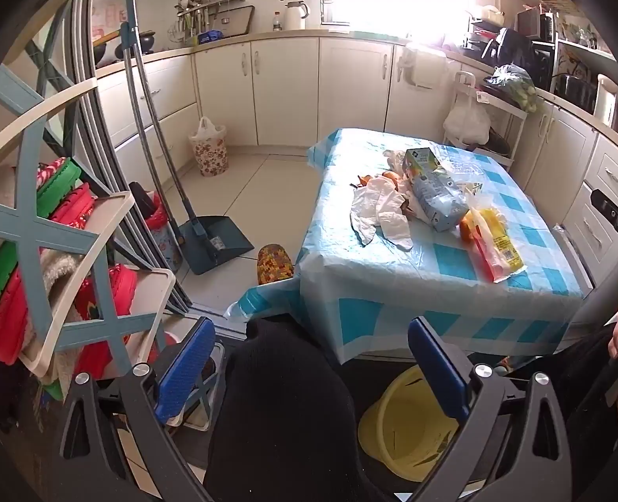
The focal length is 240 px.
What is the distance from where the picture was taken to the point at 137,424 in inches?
1.55

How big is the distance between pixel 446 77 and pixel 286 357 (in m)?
1.326

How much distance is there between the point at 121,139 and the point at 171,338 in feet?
2.974

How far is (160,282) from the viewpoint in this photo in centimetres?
34.7

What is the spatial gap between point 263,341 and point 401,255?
0.580ft

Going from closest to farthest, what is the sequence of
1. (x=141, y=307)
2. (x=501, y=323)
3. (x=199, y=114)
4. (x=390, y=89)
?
(x=501, y=323) < (x=141, y=307) < (x=390, y=89) < (x=199, y=114)

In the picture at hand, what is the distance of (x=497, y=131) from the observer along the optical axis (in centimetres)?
92.0

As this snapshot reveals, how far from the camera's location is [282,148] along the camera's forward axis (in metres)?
1.365

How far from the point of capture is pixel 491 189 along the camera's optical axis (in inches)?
16.03

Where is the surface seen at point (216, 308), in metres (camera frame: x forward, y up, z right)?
(0.688, -0.176, -0.281)

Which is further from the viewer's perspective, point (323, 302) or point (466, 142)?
point (466, 142)

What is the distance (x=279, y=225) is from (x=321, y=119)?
0.680 metres

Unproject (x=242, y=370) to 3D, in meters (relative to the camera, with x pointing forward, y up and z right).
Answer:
(0.178, -0.099, -0.055)

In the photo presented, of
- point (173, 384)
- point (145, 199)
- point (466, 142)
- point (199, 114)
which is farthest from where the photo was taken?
point (199, 114)

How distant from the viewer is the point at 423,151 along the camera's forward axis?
0.312 m

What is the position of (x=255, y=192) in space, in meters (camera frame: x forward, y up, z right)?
(1.131, 0.282, -0.261)

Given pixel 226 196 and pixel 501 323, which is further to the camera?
pixel 226 196

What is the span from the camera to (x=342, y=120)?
3.848ft

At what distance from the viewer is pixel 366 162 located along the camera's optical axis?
1.450 ft

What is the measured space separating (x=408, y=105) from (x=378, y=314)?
46.27 inches

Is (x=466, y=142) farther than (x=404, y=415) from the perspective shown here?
Yes

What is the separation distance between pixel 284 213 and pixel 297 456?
94.9 cm

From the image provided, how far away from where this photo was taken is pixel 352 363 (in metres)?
0.590
